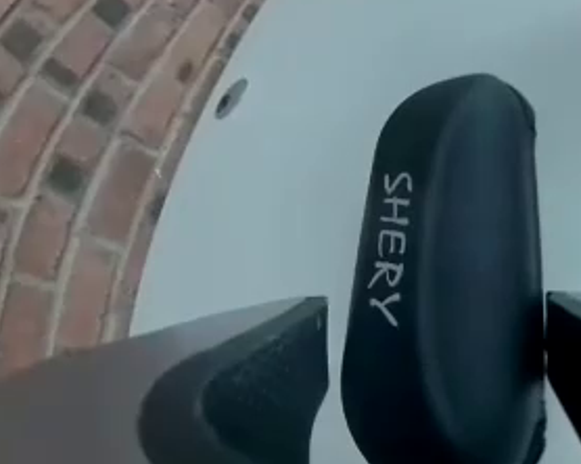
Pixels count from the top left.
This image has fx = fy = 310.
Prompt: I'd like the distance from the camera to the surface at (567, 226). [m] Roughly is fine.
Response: 0.10

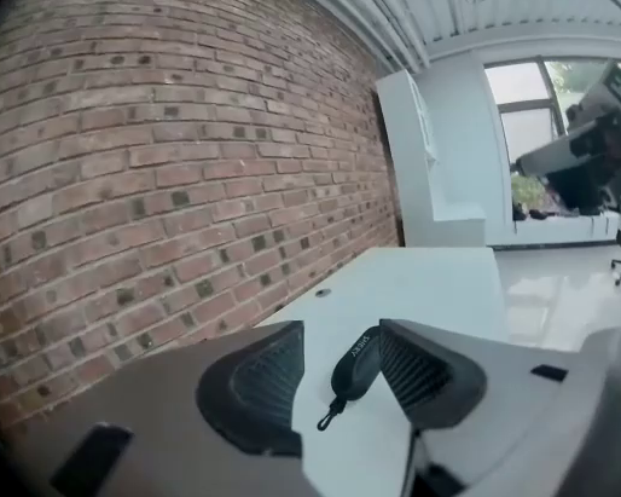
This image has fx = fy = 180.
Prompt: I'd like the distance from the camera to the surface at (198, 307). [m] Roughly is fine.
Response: 0.45

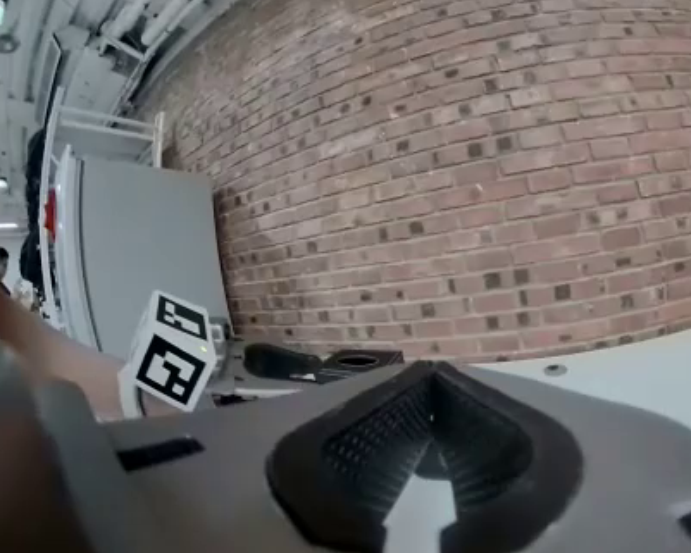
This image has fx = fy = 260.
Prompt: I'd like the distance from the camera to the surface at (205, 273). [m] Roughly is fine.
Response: 1.01

